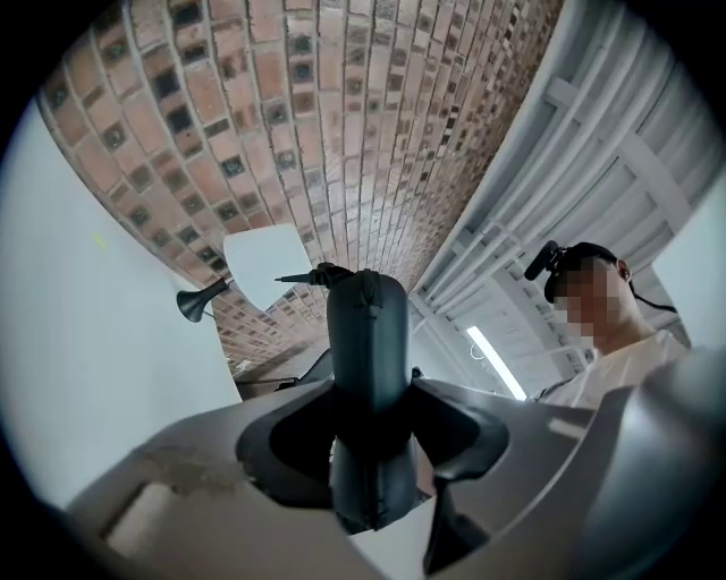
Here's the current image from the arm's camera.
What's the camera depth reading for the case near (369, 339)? 0.071 m.
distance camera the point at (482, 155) 0.690 m.
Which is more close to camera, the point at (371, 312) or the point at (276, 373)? The point at (371, 312).
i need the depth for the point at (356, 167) 0.445 m.
